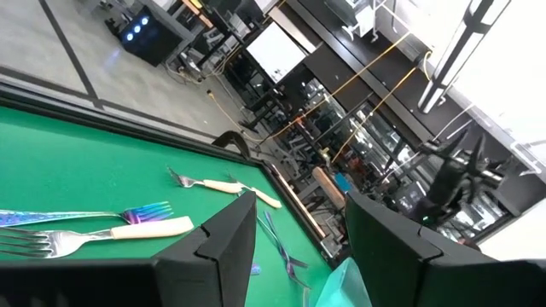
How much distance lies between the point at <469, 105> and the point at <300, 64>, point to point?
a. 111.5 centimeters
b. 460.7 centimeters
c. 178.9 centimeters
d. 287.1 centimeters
d.
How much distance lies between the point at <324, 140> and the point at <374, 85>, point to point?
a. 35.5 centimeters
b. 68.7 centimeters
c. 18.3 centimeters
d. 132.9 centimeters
d.
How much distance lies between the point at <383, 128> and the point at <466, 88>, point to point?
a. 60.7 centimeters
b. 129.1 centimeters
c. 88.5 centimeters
b.
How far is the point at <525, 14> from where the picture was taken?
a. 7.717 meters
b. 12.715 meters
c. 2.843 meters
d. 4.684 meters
c.
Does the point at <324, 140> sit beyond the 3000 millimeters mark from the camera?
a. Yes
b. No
a.
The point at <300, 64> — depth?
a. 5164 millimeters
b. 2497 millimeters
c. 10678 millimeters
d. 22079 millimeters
a.
